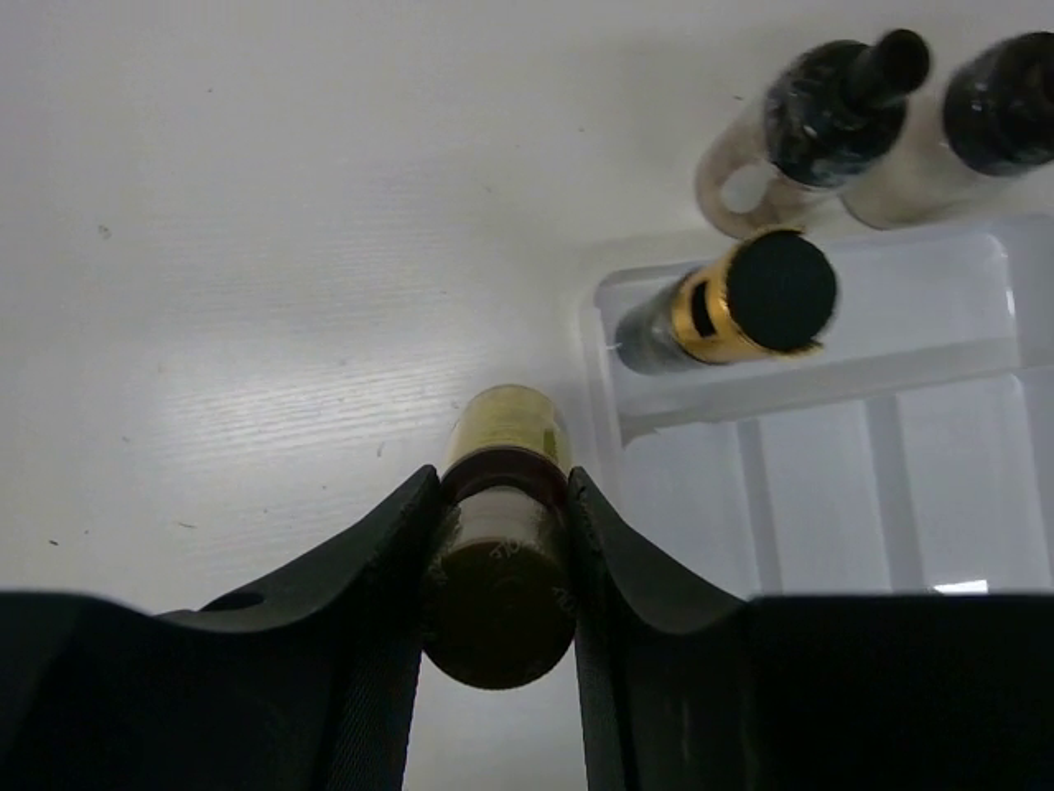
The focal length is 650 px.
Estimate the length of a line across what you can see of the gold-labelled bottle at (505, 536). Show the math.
Real size: about 2.2 cm
Edges: (440, 539), (563, 535)
Apparent size = sqrt((563 - 440)^2 + (539 - 535)^2) = 123 px
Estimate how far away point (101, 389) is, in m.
0.355
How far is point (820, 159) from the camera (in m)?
0.276
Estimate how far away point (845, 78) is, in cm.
25.9
